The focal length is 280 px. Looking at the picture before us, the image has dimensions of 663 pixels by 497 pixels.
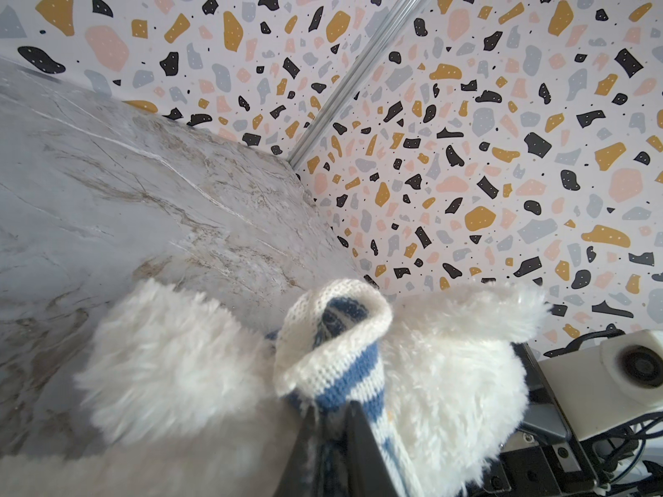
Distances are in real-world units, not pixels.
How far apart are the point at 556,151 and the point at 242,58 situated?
2.293ft

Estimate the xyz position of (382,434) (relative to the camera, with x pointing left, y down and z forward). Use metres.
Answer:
(-0.016, 0.055, 0.085)

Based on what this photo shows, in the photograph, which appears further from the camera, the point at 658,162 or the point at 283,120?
the point at 283,120

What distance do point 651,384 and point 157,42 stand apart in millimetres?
711

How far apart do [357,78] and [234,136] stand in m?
0.368

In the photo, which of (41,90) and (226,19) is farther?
(226,19)

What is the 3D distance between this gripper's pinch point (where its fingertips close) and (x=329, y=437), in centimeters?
1.7

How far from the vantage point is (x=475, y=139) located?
27.07 inches

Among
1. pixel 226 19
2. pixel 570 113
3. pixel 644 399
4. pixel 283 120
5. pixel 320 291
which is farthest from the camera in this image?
pixel 283 120

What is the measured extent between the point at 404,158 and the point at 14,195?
0.726 m

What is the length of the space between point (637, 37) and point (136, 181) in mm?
938

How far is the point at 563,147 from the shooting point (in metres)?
0.611

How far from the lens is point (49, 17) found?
0.406 meters

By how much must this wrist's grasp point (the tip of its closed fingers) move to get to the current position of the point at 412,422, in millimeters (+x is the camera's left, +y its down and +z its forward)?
(-30, 5, 9)

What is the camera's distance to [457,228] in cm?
70.9

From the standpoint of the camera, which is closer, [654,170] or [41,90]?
[41,90]

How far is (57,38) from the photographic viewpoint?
0.425 metres

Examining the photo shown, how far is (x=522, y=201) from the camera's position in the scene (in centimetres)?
64.5

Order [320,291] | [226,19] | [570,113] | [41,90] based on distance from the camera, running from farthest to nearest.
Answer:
[570,113] → [226,19] → [41,90] → [320,291]

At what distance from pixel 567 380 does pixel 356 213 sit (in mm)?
663

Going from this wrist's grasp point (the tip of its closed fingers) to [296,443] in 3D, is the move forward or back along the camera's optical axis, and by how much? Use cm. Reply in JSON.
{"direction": "back", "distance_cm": 2.0}

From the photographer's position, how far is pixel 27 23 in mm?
398

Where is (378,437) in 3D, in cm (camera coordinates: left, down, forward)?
(-1.4, 5.3, 8.1)

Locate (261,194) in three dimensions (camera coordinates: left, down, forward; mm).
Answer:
(155, -110, 629)

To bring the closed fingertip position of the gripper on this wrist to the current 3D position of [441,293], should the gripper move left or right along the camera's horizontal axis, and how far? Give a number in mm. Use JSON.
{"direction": "right", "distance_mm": 52}

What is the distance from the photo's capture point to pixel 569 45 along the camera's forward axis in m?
0.605

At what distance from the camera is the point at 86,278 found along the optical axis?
0.935 feet
